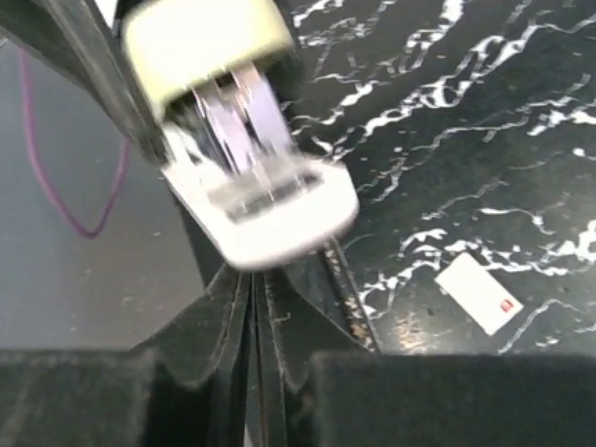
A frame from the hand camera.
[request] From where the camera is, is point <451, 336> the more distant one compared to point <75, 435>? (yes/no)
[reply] yes
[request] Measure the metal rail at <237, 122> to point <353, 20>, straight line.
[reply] Looks like 43.3 cm.
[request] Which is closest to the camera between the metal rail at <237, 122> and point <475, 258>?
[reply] Going with the metal rail at <237, 122>.
